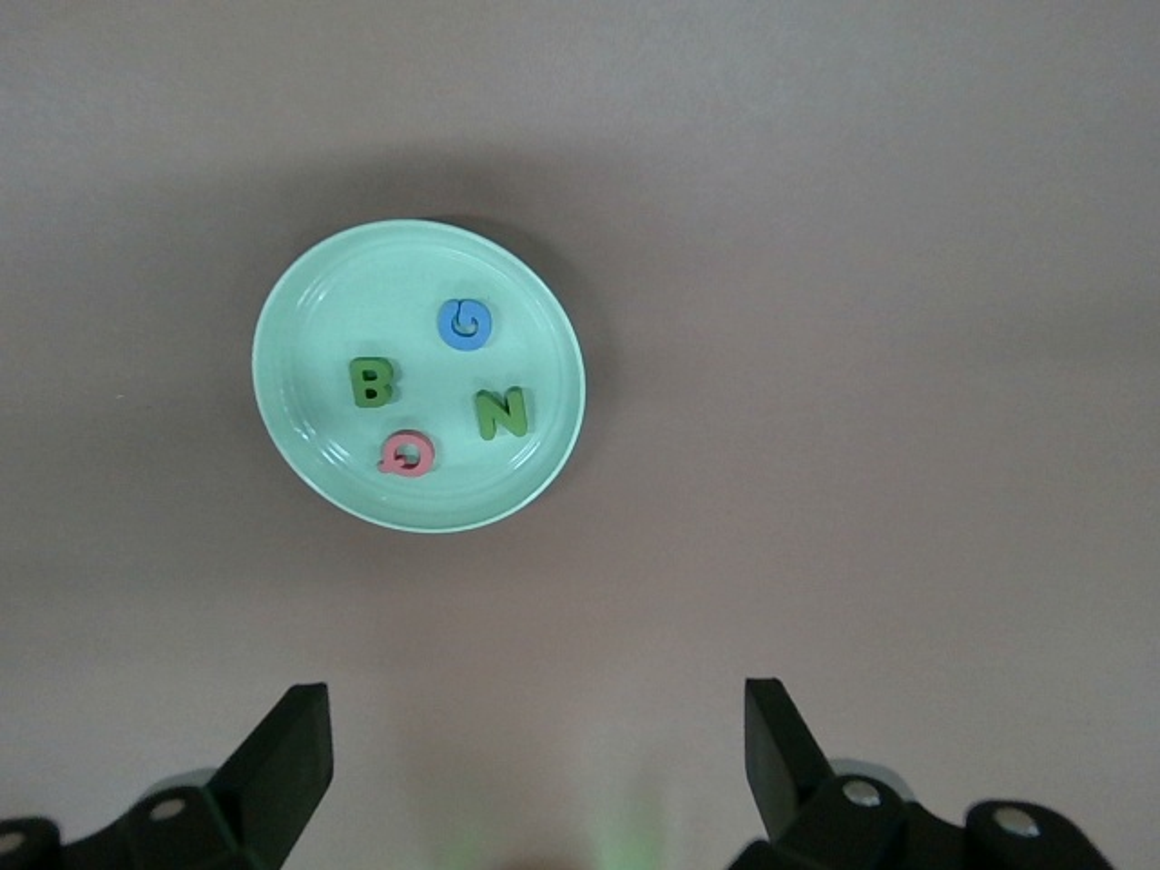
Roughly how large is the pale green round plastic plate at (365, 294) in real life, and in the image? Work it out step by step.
Physical size ≈ 19.6 cm
Opposite edges: (254, 377), (582, 377)
Apparent size = 582 - 254 = 328 px
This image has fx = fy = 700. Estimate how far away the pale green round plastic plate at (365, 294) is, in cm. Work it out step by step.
Distance from the camera = focal length · physical size / apparent size = 700 · 19.6 / 328 = 41.8 cm
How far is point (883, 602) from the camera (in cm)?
52.1
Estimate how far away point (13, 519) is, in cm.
48.2
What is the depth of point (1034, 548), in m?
0.503
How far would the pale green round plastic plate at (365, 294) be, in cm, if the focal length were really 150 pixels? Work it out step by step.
Distance from the camera = focal length · physical size / apparent size = 150 · 19.6 / 328 = 9.0 cm
